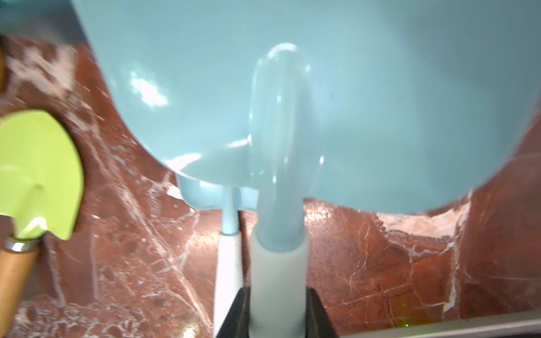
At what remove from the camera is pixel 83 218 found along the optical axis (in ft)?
0.64

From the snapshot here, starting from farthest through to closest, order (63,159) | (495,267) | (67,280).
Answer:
(67,280) → (63,159) → (495,267)

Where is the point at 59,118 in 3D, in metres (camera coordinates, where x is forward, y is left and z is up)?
(0.177, 0.169, 0.038)

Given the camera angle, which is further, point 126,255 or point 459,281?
point 126,255

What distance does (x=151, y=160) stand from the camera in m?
0.17

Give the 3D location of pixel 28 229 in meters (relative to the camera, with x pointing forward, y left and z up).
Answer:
(0.190, 0.210, -0.049)

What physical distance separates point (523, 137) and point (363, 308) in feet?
0.53

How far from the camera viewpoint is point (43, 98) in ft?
0.58

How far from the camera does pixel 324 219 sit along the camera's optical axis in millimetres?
167

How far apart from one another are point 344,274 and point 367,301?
0.101 feet

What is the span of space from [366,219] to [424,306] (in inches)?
3.49

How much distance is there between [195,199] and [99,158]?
0.09m

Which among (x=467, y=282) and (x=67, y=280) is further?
(x=67, y=280)

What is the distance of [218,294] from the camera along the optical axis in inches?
6.90

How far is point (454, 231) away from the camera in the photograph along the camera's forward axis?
0.16 metres

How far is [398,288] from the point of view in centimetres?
17.1

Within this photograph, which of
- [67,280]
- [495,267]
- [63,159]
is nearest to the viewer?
[495,267]

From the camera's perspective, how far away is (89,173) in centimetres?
18.5

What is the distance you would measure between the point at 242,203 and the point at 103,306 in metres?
0.18

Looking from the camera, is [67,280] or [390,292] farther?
[67,280]

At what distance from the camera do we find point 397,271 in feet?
0.55

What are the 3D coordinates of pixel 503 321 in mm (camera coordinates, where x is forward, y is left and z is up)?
(164, -188, -114)

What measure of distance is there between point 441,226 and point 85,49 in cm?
29.2
